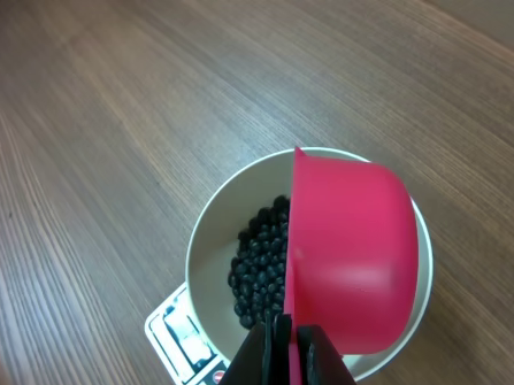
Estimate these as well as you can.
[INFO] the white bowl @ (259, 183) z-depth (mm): 300
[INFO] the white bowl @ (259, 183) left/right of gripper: left
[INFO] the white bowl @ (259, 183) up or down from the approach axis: down
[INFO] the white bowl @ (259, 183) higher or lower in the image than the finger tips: higher
